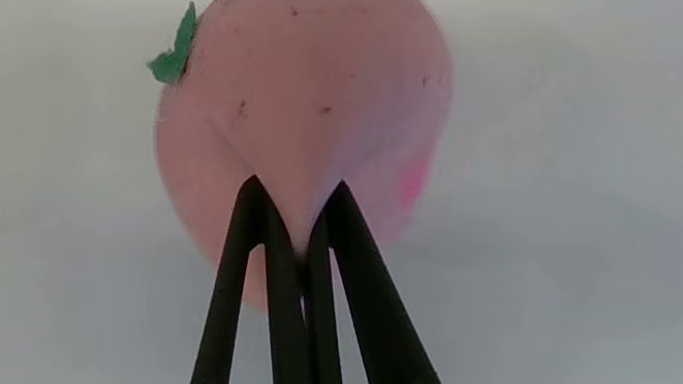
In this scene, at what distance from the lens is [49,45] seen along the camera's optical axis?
187 mm

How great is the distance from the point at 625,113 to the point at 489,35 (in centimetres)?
4.9

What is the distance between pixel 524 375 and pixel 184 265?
0.120m

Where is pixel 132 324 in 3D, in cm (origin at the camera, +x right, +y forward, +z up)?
(-6.9, 21.1, -4.4)

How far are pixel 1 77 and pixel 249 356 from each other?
0.117 m

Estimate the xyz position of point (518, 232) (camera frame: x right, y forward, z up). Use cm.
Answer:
(5.4, 22.3, -1.3)

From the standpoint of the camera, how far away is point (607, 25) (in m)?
0.211

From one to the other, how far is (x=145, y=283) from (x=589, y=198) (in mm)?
142

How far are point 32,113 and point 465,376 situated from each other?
0.165 m

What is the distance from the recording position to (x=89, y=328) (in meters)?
0.209

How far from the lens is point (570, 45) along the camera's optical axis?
21.1 centimetres

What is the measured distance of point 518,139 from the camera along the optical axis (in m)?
0.216

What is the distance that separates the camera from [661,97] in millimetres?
219

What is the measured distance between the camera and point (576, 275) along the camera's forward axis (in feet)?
0.751

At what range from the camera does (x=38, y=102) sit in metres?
0.190

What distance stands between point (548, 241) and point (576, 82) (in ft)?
0.163

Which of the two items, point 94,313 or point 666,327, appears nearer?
point 94,313

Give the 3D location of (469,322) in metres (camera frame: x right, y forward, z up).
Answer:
(0.041, 0.228, -0.043)

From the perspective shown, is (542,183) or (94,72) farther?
(542,183)

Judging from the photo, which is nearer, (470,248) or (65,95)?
(65,95)

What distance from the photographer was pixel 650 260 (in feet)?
0.759
